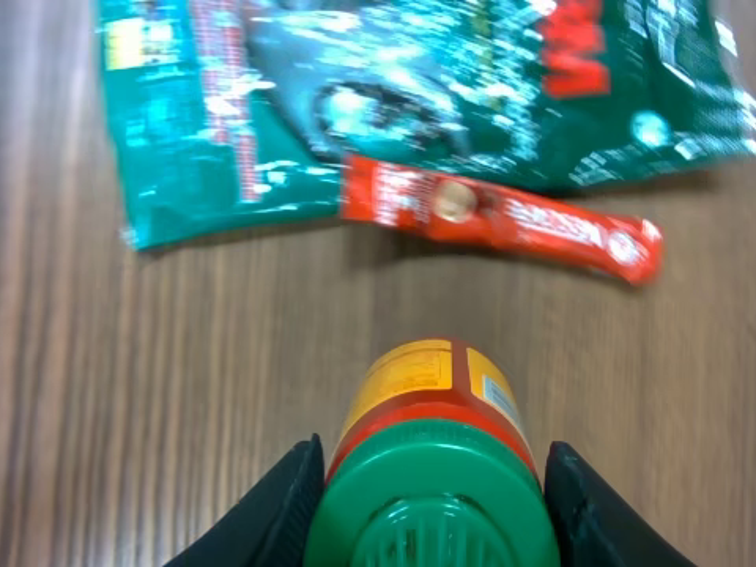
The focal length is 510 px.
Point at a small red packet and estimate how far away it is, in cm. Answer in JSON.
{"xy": [446, 207], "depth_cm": 23.0}
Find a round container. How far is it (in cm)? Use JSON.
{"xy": [432, 501], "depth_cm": 7.2}
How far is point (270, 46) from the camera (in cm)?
23.1
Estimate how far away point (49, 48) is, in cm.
24.5
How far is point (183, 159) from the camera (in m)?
0.23
